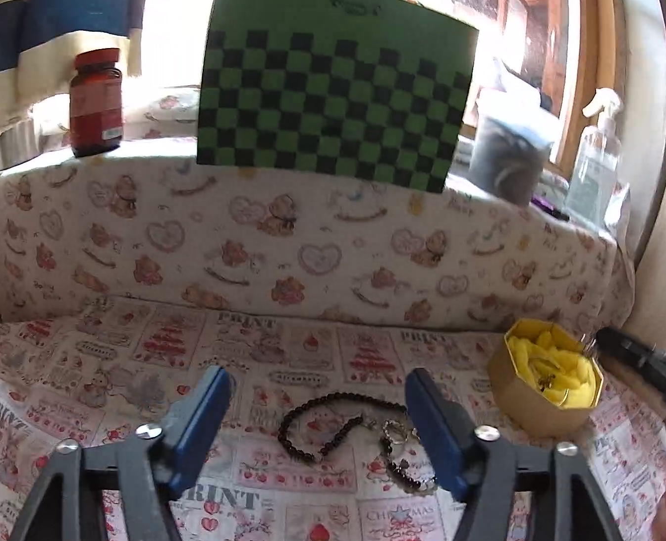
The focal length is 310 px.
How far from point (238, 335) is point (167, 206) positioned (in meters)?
0.122

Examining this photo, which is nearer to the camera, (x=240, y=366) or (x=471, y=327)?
(x=240, y=366)

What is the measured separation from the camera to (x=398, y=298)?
28.6 cm

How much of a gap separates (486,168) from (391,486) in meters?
0.288

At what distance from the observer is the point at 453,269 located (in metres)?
0.272

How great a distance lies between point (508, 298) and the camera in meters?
0.301

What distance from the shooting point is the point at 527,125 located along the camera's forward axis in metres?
0.225

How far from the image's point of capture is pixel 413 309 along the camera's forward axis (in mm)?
295

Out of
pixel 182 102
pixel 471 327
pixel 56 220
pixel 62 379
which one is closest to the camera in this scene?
pixel 62 379

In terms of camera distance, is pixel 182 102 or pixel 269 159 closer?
pixel 269 159

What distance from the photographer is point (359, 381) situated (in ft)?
0.732

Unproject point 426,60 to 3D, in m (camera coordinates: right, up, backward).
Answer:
(0.060, 0.133, -0.152)

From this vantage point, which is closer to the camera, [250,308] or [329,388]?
[329,388]

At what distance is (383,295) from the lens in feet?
0.922

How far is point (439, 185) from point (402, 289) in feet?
0.359

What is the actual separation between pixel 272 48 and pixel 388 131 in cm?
8.9

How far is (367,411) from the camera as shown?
7.96 inches

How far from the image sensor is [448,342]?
289 millimetres

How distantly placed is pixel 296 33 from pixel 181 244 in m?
0.184

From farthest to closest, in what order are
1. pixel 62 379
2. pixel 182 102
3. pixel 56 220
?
pixel 182 102, pixel 56 220, pixel 62 379

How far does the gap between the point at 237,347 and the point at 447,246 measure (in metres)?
0.200

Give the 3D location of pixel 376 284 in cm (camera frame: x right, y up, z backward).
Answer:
(4.0, -1.2, -27.4)

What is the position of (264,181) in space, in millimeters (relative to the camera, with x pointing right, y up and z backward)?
(-49, 65, -212)
